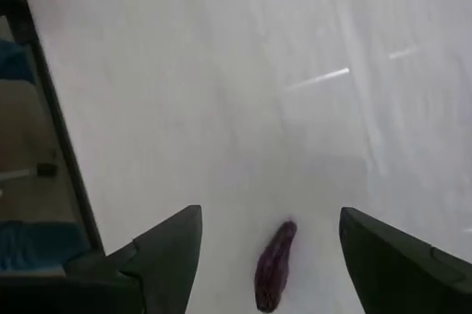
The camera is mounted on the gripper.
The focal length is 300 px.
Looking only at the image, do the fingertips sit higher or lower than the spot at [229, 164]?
Lower
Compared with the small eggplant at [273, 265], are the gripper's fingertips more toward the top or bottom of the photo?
Top
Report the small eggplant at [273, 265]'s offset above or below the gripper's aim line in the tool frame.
Down by 7.1 centimeters
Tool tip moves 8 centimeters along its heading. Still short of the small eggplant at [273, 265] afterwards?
No
